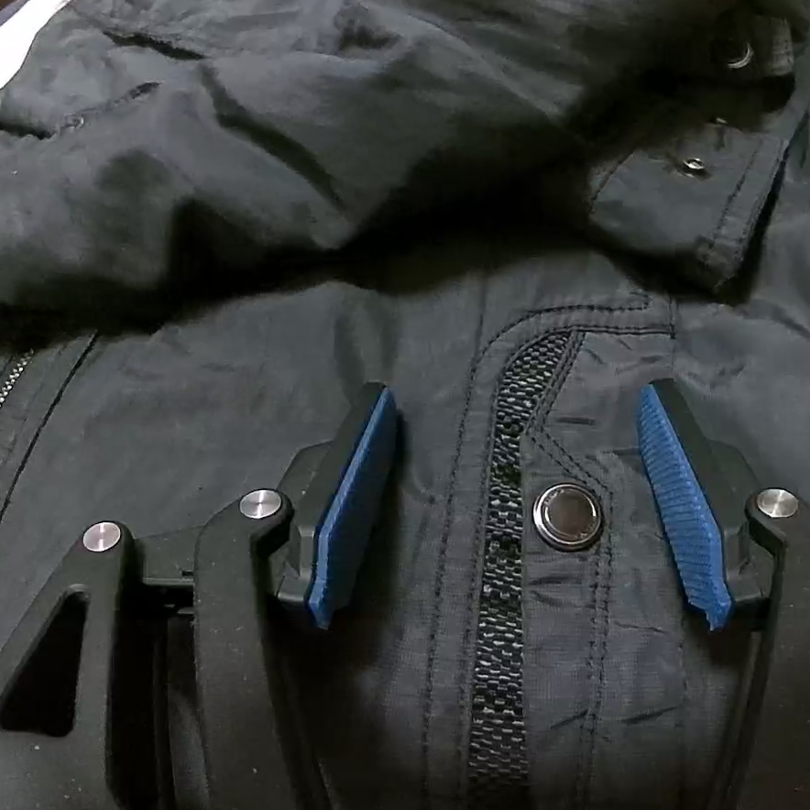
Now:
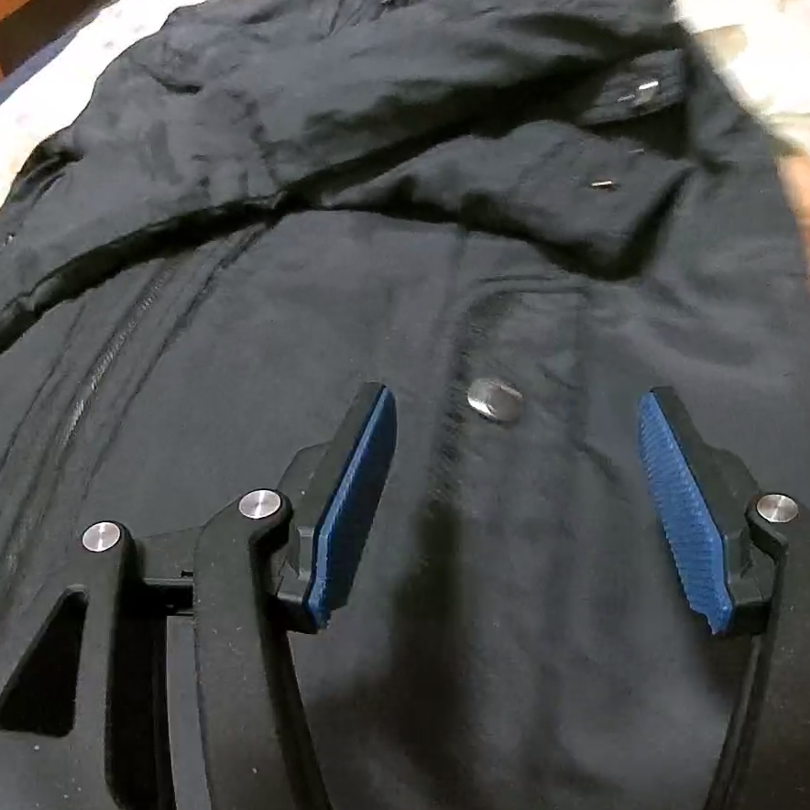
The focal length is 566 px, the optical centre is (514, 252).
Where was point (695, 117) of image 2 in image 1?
[800, 92]
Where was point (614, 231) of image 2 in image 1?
[724, 238]
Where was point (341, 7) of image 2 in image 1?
out of view
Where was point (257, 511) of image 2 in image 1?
on the gripper
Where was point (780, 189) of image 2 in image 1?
out of view
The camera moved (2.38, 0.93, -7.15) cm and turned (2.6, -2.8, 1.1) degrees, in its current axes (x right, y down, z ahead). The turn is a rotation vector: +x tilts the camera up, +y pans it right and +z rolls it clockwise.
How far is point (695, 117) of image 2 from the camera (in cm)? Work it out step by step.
Same point in image 1: (800, 92)
Lens distortion: too large to triangulate
Depth by eye ≈ 24.3 cm
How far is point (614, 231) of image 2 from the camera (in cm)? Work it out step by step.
Same point in image 1: (724, 238)
Lens distortion: too large to triangulate
Depth by eye ≈ 20.7 cm
